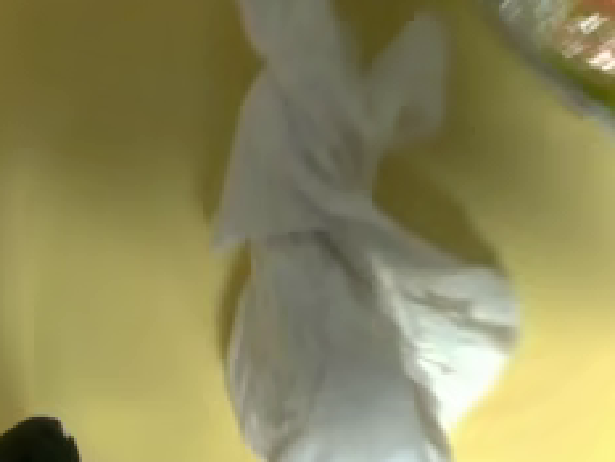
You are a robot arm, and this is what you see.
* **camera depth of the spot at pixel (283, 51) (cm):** 16
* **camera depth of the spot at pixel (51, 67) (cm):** 15
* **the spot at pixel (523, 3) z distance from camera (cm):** 16
